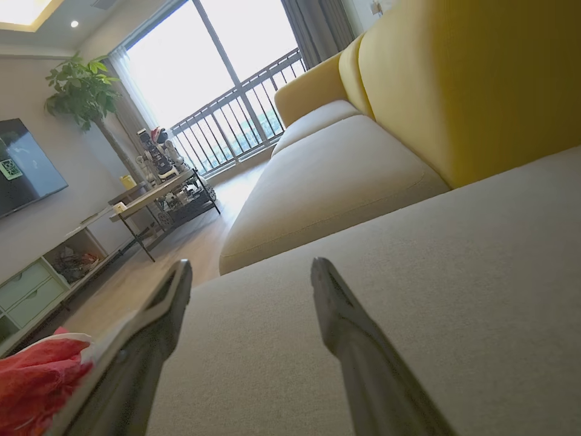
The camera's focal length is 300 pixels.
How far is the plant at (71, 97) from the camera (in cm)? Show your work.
True span: about 72.3 cm
Edges: (49, 112), (107, 75)
Span in pixels = sqrt((107 - 49)^2 + (112 - 75)^2) = 69 px
Distance = focal length * true span / span in pixels = 300 * 72.3 / 69 = 314.3 cm
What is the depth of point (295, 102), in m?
2.761
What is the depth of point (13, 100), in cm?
274.4
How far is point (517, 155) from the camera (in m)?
0.499
